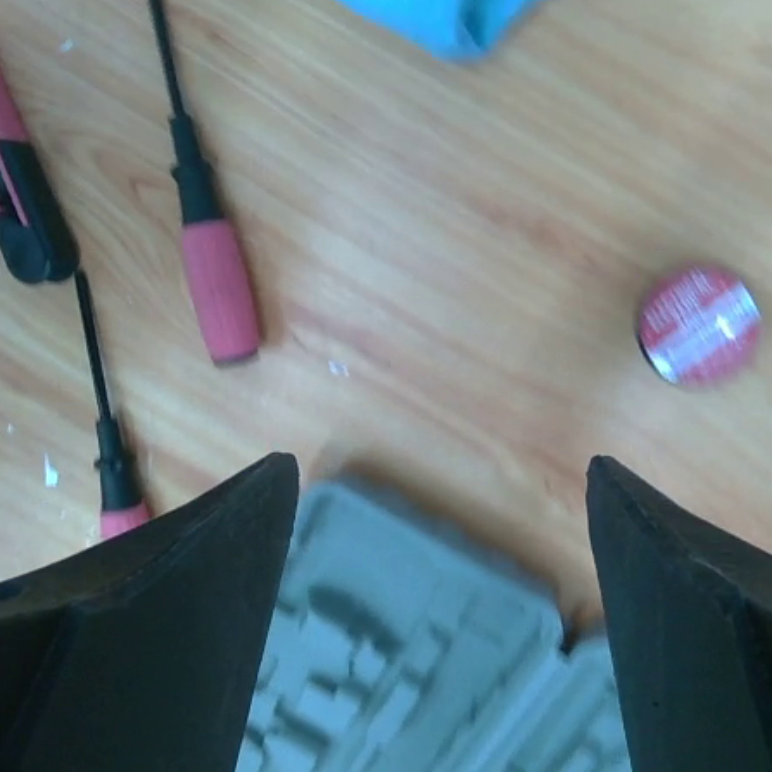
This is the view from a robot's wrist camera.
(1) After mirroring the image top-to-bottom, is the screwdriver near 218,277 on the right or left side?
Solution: left
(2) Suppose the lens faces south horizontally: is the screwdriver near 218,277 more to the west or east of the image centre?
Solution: east
